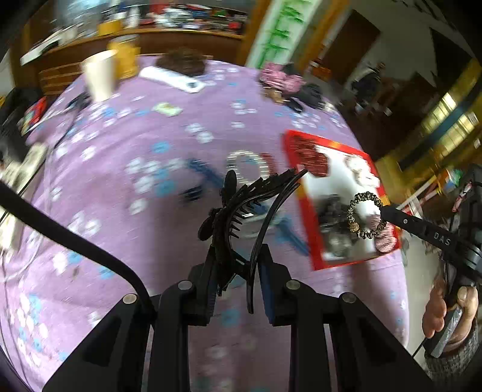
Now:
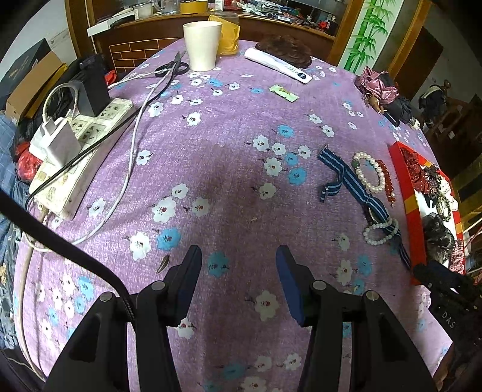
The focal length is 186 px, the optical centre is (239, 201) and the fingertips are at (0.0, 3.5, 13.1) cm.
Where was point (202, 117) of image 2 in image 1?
[95, 150]
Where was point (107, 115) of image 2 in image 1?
[29, 161]
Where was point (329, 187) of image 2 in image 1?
[191, 192]
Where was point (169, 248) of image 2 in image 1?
[77, 262]
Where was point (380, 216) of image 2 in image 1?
[255, 209]
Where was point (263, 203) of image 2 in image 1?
[135, 217]
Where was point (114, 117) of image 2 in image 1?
[34, 162]
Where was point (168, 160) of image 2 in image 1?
[70, 194]
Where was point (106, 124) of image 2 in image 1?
[28, 170]
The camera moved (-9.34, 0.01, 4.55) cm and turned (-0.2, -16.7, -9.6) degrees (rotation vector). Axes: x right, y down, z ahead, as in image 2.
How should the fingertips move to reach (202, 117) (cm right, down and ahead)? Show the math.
In image 1: (95, 150)
Lens distortion: too large to triangulate
Estimated depth ≈ 23.7 cm
Right of the camera ≈ -5.1 cm
Down from the camera ≈ -11.8 cm
From the fingertips = (right, down, depth) - fingertips = (-5.1, -11.8, 23.7) - (0.0, 3.5, 13.1) = (-5.1, -15.3, 10.6) cm
Would the fingertips close on that exact spot? no
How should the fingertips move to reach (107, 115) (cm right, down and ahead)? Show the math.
In image 1: (29, 161)
Lens distortion: too large to triangulate
Estimated depth ≈ 18.8 cm
Right of the camera ≈ -18.3 cm
Down from the camera ≈ -12.0 cm
From the fingertips = (right, down, depth) - fingertips = (-18.3, -12.0, 18.8) - (0.0, 3.5, 13.1) = (-18.3, -15.5, 5.7) cm
Would the fingertips close on that exact spot? no
